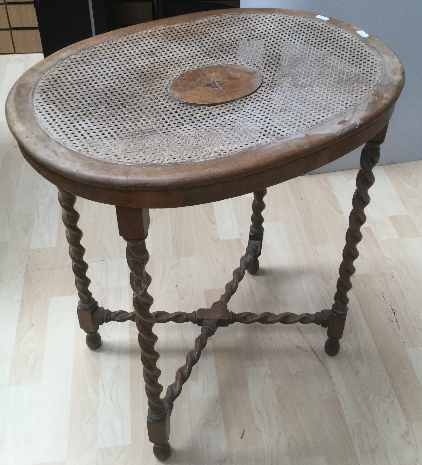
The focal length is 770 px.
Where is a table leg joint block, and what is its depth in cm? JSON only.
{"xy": [158, 427], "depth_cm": 162.1}
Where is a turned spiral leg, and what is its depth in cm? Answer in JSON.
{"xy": [145, 323], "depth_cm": 145.3}
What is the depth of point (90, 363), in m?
1.88
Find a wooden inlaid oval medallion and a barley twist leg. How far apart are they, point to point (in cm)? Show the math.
Wooden inlaid oval medallion: at (216, 84), depth ≈ 152.4 cm
Barley twist leg: at (352, 240), depth ≈ 169.9 cm
Offset across the image ≈ 43.3 cm
Depth offset = 169.9 - 152.4 = 17.5 cm
Straight-line distance = √(offset across the image² + depth offset²) = √(43.3² + 17.5²) = 46.7 cm
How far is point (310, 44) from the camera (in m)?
1.64
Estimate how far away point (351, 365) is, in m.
1.88
